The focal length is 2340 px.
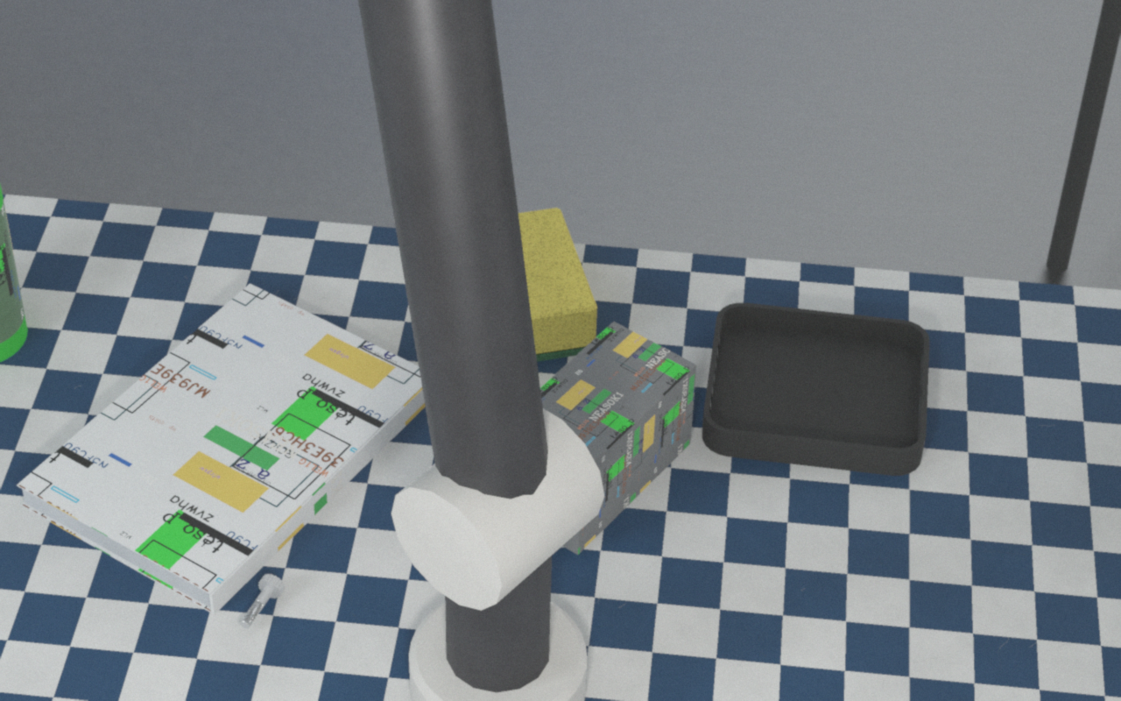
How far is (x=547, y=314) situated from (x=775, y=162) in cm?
171.3

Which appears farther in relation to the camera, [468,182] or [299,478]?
[299,478]

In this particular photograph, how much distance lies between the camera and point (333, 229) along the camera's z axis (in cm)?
159.2

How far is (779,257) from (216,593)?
1.756 metres

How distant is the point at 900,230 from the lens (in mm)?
3050

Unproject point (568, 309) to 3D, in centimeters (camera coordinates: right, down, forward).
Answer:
(0.5, -2.6, 147.8)

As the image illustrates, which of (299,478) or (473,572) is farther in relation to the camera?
(299,478)

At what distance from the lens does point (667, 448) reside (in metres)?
1.423

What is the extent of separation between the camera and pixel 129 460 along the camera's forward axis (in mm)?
1406

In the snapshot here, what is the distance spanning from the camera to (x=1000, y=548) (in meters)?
1.393

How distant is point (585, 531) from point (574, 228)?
168.6 cm

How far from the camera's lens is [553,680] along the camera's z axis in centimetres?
127.1

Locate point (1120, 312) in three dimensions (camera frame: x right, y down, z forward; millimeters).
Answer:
(370, -25, 1547)

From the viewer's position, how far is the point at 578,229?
3040 millimetres

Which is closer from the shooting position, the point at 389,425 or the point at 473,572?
the point at 473,572

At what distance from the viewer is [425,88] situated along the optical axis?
3.334 feet

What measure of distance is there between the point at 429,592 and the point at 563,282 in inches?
9.53
